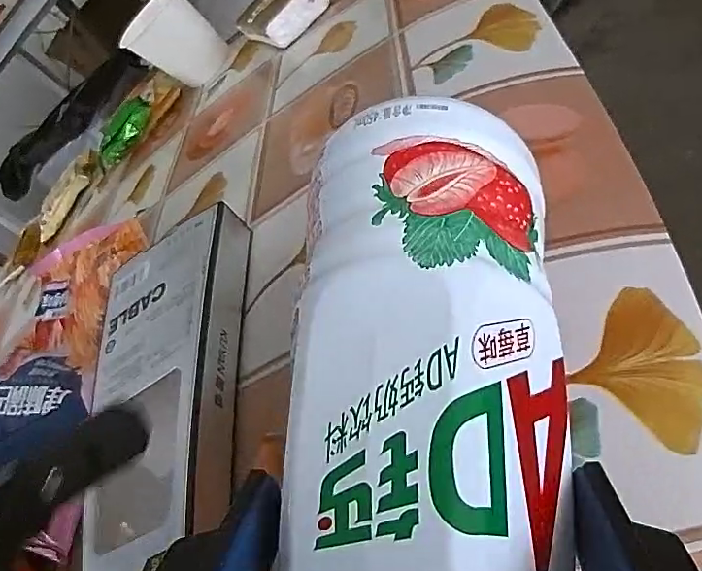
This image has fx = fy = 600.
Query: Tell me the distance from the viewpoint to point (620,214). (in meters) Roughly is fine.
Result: 0.18 meters
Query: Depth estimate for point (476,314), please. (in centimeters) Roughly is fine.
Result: 10 centimeters
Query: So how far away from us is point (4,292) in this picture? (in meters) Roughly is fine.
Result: 0.65 meters
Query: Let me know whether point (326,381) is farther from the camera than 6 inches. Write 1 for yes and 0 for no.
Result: 0
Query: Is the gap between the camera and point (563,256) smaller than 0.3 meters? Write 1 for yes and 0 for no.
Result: 1
